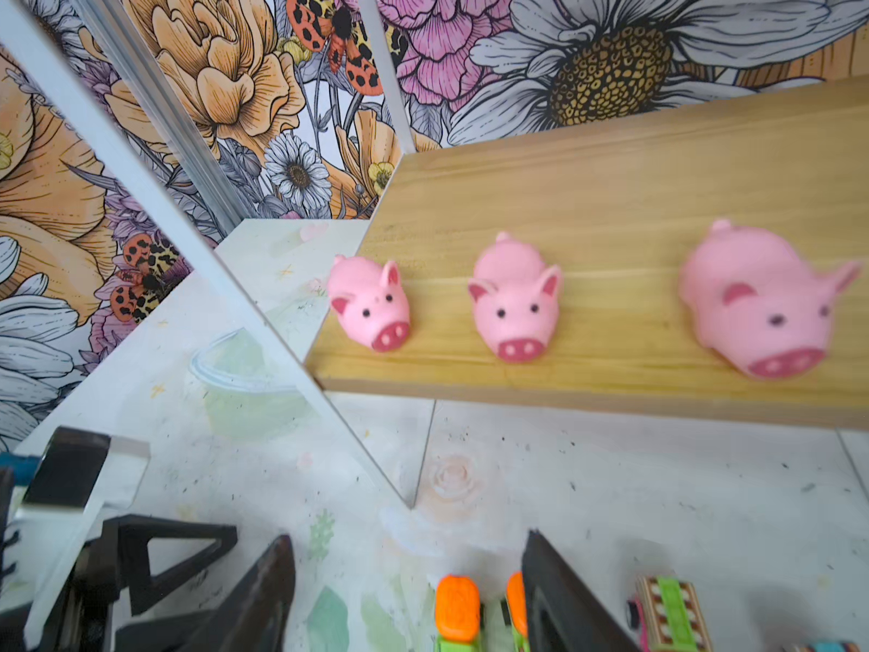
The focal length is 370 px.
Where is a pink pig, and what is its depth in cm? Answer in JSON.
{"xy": [760, 300], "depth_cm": 10.2}
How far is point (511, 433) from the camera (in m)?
0.30
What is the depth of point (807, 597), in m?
0.20
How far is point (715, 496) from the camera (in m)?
0.23
